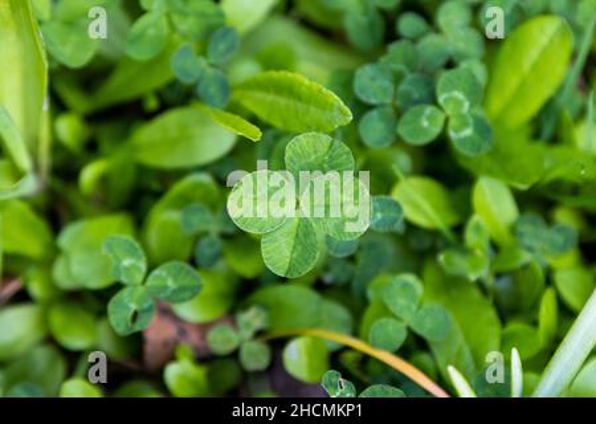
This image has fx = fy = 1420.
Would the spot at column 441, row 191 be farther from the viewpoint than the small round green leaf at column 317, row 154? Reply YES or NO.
YES
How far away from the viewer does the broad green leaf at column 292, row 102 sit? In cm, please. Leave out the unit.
33.6
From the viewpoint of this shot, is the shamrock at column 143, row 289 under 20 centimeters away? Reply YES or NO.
NO
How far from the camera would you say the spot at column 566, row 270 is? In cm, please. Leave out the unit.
35.9
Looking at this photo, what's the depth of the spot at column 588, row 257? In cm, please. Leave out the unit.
37.7
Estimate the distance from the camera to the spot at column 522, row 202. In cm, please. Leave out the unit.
37.8
